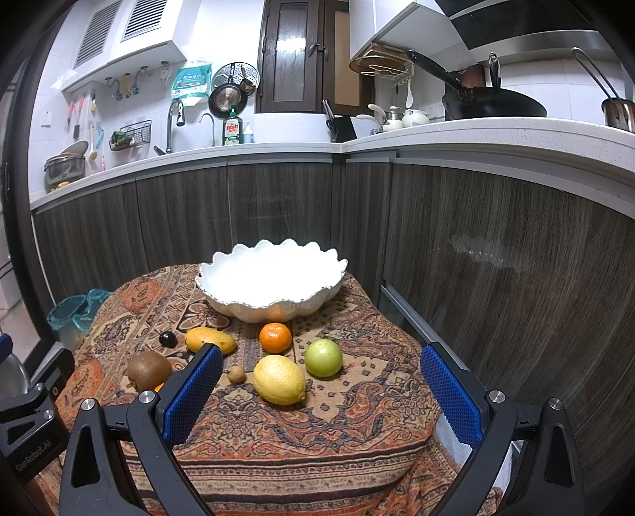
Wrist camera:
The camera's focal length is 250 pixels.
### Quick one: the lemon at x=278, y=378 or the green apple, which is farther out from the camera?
The green apple.

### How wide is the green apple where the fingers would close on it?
~4.6 cm.

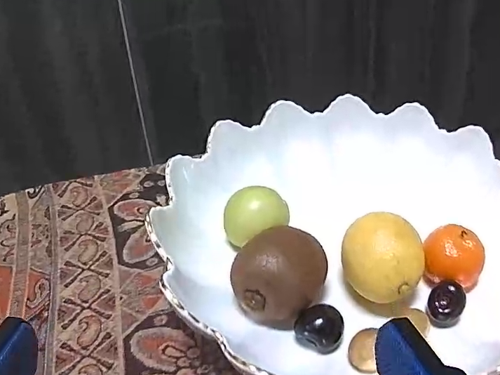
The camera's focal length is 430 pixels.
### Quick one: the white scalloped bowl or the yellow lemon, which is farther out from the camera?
The white scalloped bowl.

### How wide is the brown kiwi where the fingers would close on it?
~6.1 cm.

